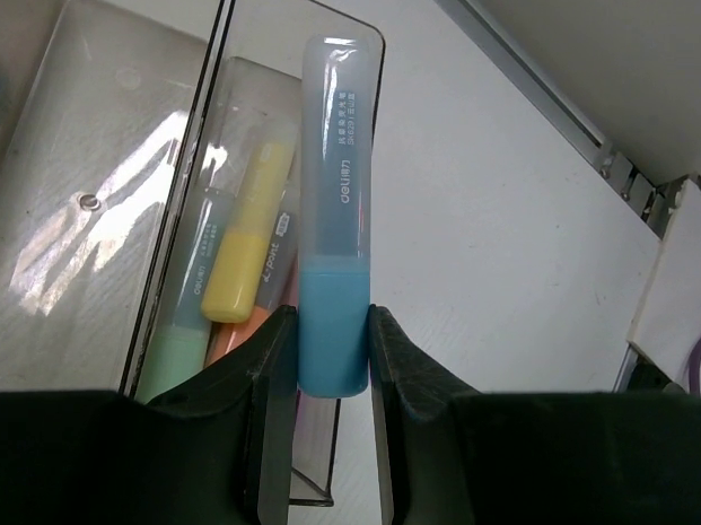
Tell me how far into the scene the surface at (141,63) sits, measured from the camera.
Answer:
23.7 cm
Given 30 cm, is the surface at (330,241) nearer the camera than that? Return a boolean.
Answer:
True
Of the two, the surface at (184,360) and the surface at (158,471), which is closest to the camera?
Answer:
The surface at (158,471)
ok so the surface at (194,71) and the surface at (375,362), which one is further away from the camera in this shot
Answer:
The surface at (194,71)
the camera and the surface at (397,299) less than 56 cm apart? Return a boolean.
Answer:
True
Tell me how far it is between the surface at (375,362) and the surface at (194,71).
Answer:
21.4 cm
